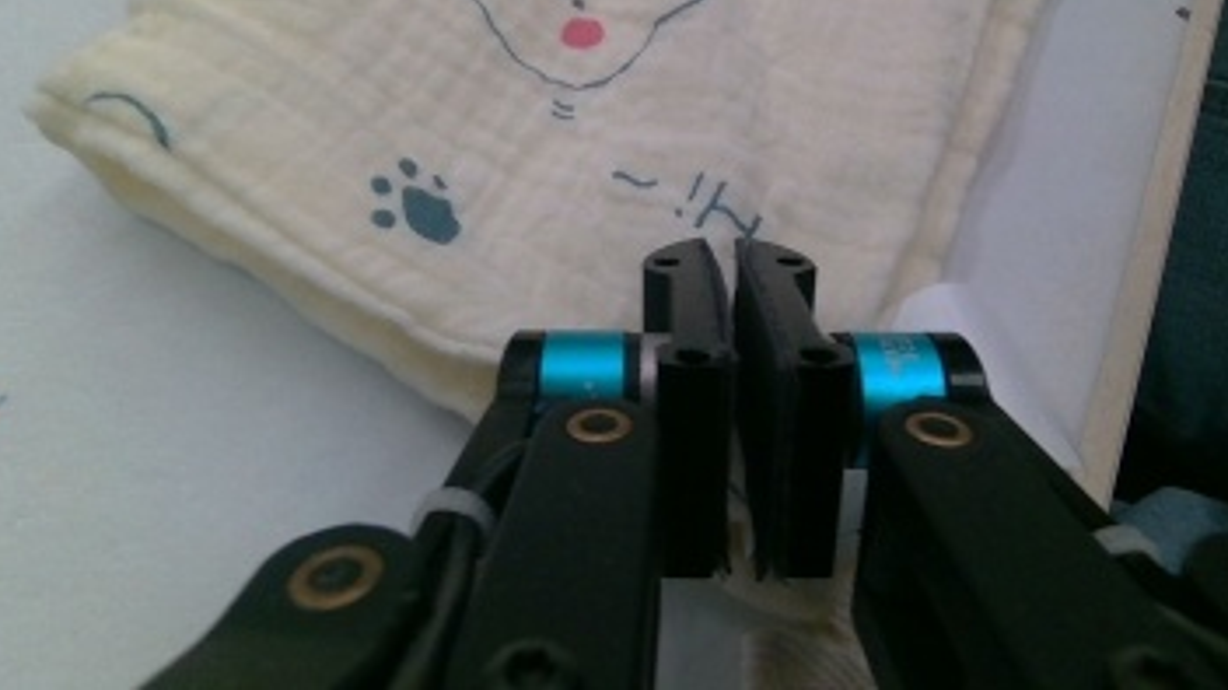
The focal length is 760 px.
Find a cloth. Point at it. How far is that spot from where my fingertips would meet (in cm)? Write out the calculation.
Where the fingertips would meet: pixel (716, 313), depth ≈ 11.2 cm
Cloth: pixel (607, 113), depth ≈ 13.0 cm
Forward = object depth - fingertip depth = 13.0 - 11.2 = 1.8 cm
Right of the fingertips ≈ -1.7 cm
Down from the fingertips ≈ -3.3 cm
Distance = sqrt(forward^2 + right^2 + down^2) = sqrt(1.8^2 + (-1.7)^2 + (-3.3)^2) = 4.1 cm
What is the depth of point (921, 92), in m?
0.14
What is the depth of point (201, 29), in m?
0.11
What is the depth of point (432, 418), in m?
0.10
